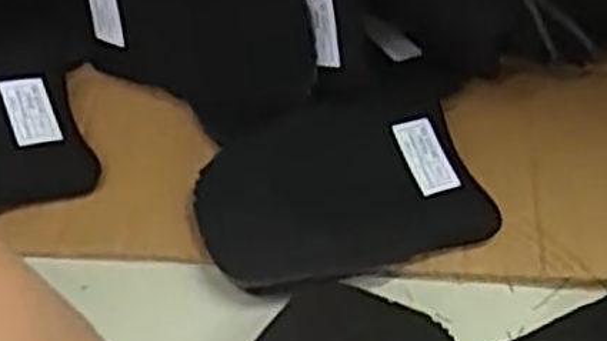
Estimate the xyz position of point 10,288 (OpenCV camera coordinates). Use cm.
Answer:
(-8.2, 3.4, 28.5)

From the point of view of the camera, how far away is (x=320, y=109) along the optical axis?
1.555ft

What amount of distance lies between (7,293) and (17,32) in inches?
10.48

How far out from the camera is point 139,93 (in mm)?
523

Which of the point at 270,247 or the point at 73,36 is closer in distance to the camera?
the point at 270,247

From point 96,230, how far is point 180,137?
0.063 m

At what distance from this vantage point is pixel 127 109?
0.517 m

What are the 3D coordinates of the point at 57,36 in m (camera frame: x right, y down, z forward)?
(-0.127, -0.069, 0.526)

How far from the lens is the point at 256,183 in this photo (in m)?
0.456

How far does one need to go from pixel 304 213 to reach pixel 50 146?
5.04 inches

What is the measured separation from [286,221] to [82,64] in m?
0.165

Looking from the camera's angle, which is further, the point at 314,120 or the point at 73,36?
the point at 73,36

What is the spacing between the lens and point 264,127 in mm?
472

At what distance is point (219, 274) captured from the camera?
46.4 cm

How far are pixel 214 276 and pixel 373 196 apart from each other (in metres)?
0.084

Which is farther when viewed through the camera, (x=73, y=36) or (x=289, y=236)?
(x=73, y=36)

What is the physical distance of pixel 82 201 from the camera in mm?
483

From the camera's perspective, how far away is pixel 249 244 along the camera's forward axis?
44.3 cm

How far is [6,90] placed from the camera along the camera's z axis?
19.32 inches

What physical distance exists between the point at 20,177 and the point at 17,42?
0.083 meters

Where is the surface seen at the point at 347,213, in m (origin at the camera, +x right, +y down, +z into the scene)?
(0.021, 0.020, 0.447)
